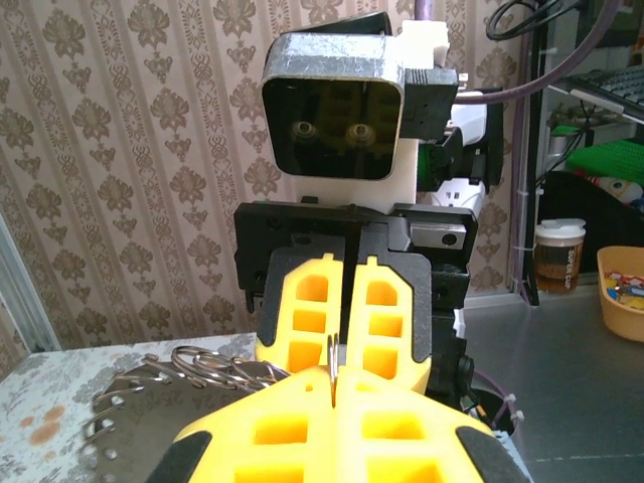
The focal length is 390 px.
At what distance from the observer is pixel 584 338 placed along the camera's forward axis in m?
0.648

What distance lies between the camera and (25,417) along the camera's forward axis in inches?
24.67

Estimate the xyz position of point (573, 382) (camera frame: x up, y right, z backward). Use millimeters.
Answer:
(-205, 361, -565)

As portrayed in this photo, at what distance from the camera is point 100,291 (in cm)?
81.7

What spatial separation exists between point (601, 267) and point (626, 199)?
61.2cm

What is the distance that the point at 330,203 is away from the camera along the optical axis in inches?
7.24

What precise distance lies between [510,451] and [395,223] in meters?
0.463

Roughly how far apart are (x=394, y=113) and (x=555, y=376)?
0.615 m

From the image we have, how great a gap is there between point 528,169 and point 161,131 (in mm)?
653

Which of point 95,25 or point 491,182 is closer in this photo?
point 491,182

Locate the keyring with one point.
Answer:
(332, 356)

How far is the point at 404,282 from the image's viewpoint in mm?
134

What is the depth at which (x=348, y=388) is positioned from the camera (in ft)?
0.256

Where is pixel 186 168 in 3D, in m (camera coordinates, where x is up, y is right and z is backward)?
(0.135, -0.255, -0.718)

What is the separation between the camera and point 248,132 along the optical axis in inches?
27.23

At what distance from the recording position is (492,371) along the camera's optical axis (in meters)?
0.605

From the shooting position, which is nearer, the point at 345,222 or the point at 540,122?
the point at 345,222

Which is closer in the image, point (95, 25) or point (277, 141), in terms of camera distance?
point (277, 141)
